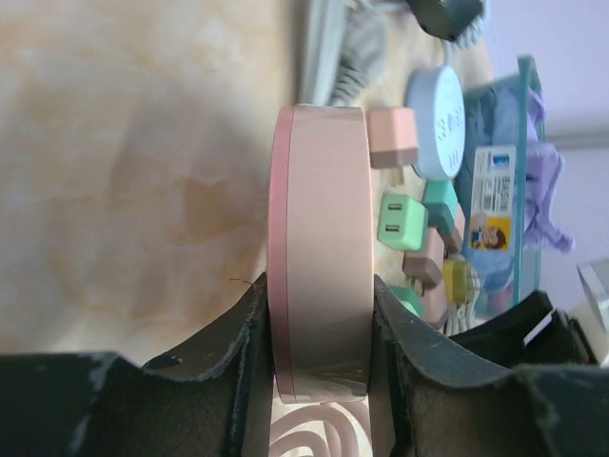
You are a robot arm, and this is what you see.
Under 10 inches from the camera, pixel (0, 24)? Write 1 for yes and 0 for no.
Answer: 1
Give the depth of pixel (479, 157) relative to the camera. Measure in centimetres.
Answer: Somewhere near 49.6 centimetres.
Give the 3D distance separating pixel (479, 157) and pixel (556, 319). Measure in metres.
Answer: Around 0.231 metres.
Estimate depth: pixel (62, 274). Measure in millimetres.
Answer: Somewhere near 139 millimetres.
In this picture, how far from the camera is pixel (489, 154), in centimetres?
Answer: The camera is 48.6 centimetres from pixel (489, 154).
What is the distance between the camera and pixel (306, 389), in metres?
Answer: 0.119 metres from the camera.
